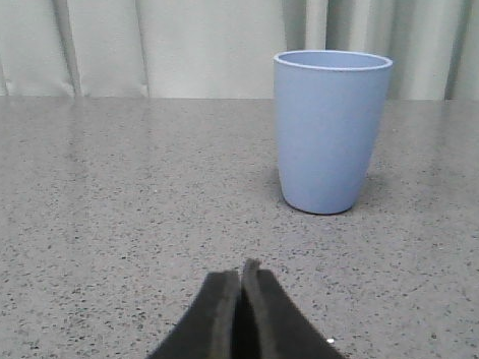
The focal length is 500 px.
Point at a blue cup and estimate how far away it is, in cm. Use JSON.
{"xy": [330, 93], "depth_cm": 30.8}
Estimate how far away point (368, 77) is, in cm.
30.7
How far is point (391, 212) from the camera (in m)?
0.36
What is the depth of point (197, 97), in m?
0.66
